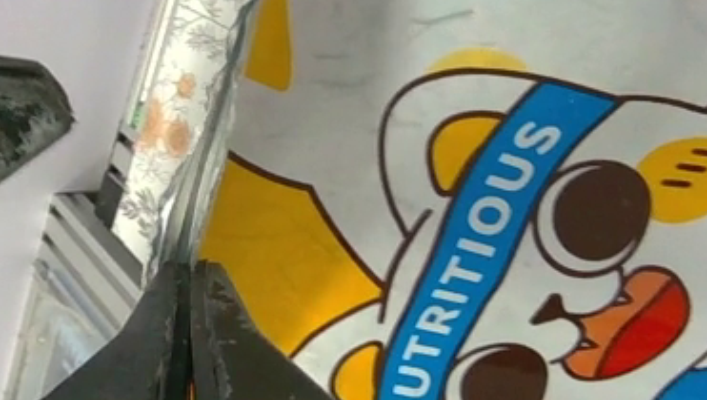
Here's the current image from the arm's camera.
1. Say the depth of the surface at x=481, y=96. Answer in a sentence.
It's about 0.181 metres away.
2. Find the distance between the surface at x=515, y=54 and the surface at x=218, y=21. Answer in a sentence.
That's roughly 0.072 metres.
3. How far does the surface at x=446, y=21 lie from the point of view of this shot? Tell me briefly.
Estimated at 0.169 metres.
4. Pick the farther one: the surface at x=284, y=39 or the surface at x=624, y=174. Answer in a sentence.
The surface at x=624, y=174 is farther.
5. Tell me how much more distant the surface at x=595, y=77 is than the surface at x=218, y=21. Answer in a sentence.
The surface at x=595, y=77 sits 0.053 metres further back.
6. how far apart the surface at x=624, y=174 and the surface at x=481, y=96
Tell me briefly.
Estimated: 0.038 metres.
